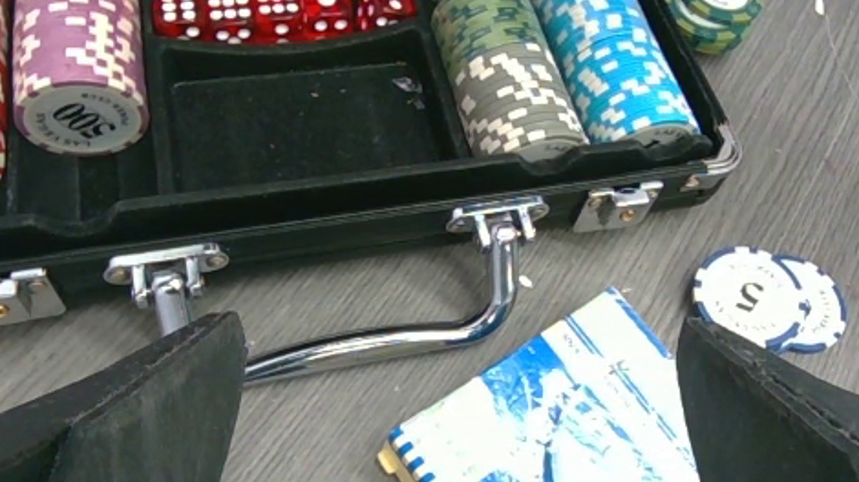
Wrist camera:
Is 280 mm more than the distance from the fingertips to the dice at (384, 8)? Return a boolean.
true

